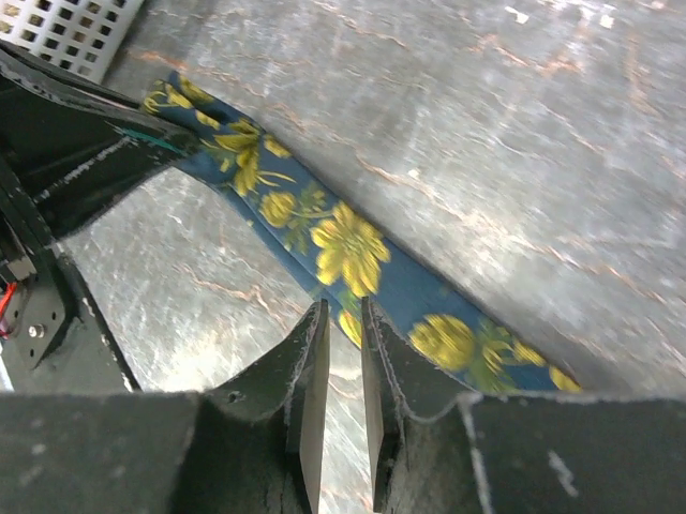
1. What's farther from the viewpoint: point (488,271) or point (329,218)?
point (329,218)
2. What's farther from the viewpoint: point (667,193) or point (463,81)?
point (463,81)
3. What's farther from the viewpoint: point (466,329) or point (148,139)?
point (148,139)
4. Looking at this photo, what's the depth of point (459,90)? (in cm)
19.6
